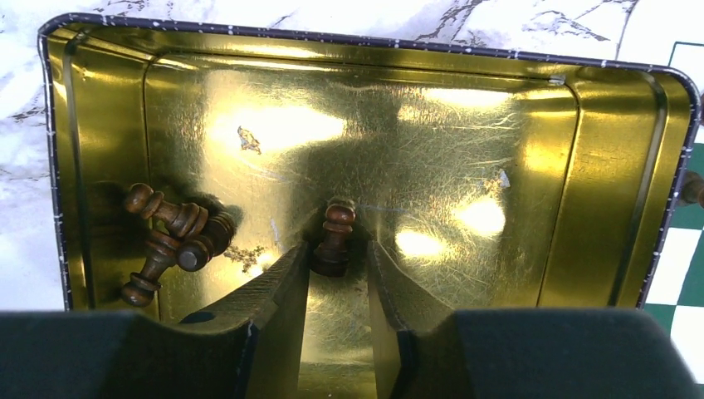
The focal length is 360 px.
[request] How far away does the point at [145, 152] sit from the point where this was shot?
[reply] around 13.9 cm
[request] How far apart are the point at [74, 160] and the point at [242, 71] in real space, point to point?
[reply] around 6.3 cm
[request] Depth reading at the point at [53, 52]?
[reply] around 8.8 cm
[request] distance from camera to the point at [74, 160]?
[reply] around 10.0 cm
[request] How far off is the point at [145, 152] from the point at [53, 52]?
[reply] around 5.4 cm
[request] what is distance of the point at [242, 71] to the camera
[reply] around 13.6 cm
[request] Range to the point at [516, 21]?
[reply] around 13.6 cm
